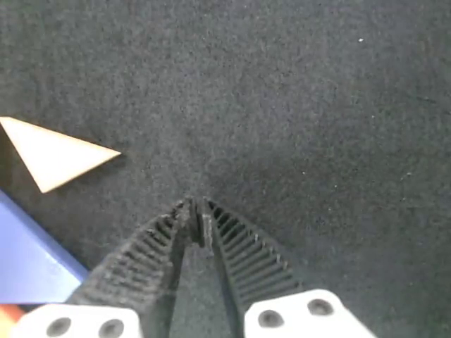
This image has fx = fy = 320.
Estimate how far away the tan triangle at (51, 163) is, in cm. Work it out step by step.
Actual size ≈ 2.6 cm
Edge pixels: (42, 192), (61, 133)
Size in pixels = sqrt((61 - 42)^2 + (192 - 133)^2) = 62 px
Distance from the camera = focal length * actual size / size in pixels = 320 * 2.6 / 62 = 13.4 cm
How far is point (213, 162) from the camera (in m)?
0.137
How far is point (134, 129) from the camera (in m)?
0.137
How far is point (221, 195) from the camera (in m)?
0.138
